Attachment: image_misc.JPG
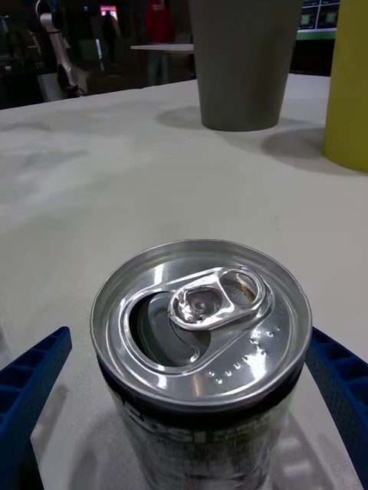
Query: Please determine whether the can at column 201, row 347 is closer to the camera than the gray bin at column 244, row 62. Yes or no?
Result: Yes.
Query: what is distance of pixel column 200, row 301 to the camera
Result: 7.4 centimeters.
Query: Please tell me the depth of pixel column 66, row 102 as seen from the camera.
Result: 91.6 centimeters.
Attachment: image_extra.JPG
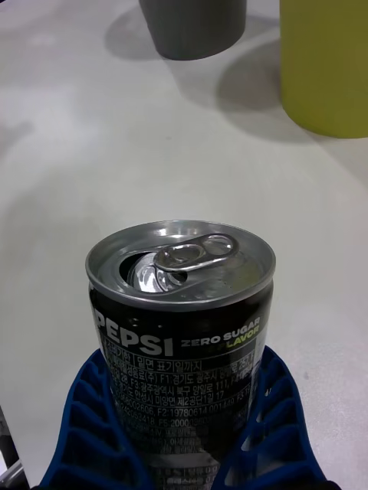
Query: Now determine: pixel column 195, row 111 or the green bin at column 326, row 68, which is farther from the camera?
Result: Pixel column 195, row 111.
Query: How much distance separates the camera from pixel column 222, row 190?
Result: 33.3 centimeters.
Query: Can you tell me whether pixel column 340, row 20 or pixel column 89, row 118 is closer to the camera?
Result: Pixel column 340, row 20.
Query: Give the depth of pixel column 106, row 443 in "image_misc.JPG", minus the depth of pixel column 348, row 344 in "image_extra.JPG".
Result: -9.4 centimeters.
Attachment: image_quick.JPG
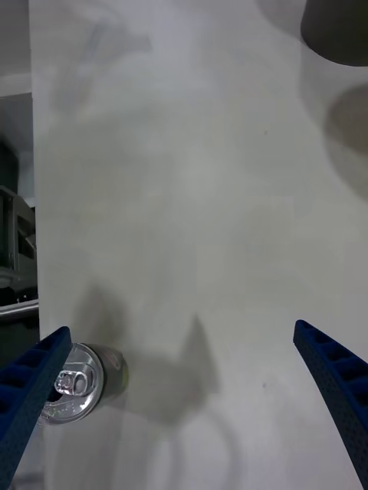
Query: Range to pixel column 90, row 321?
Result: 31.4 centimeters.
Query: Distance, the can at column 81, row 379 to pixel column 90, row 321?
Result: 11.7 centimeters.
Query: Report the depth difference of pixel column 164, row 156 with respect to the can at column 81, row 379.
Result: 19.0 centimeters.
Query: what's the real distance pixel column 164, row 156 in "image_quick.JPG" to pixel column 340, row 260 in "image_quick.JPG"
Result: 24.8 centimeters.
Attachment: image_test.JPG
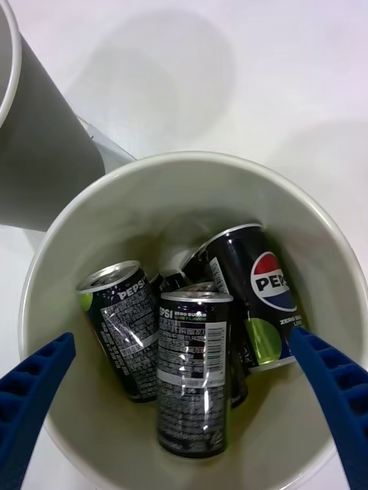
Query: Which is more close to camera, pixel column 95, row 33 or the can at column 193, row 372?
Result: The can at column 193, row 372.
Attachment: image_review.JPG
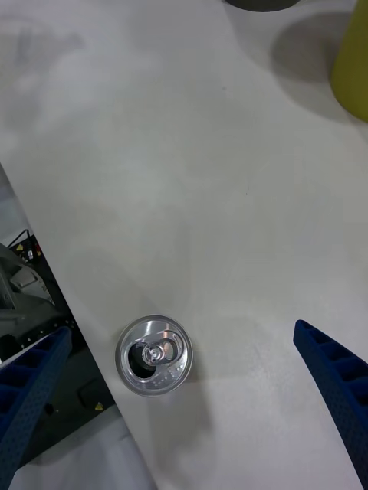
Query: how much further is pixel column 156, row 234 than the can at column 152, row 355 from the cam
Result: 14.2 centimeters.
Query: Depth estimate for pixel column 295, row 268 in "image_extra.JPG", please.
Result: 27.3 centimeters.
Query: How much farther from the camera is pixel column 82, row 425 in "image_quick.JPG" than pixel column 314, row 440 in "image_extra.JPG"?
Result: 7.0 centimeters.
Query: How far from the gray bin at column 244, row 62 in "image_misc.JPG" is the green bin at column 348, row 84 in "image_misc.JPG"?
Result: 19.3 centimeters.
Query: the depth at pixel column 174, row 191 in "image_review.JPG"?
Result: 36.0 centimeters.
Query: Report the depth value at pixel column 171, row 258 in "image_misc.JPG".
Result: 8.8 centimeters.
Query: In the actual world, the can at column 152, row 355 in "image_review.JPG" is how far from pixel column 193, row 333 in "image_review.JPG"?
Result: 10.7 centimeters.
